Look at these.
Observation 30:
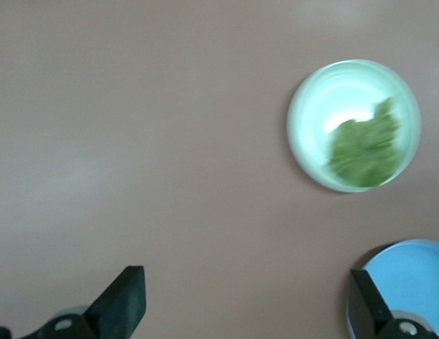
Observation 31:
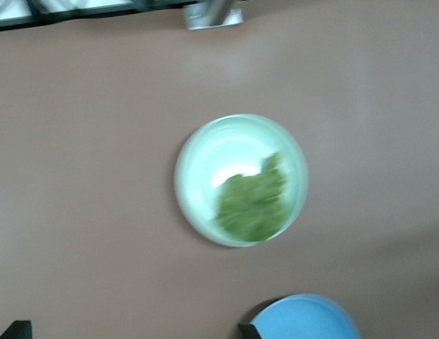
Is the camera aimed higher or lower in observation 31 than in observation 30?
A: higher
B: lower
A
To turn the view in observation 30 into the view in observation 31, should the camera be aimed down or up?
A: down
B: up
B
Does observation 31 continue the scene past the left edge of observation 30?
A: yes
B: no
B
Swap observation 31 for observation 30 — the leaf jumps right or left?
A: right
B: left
A
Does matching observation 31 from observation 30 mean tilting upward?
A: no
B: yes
B
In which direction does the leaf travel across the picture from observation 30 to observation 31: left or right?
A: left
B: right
A
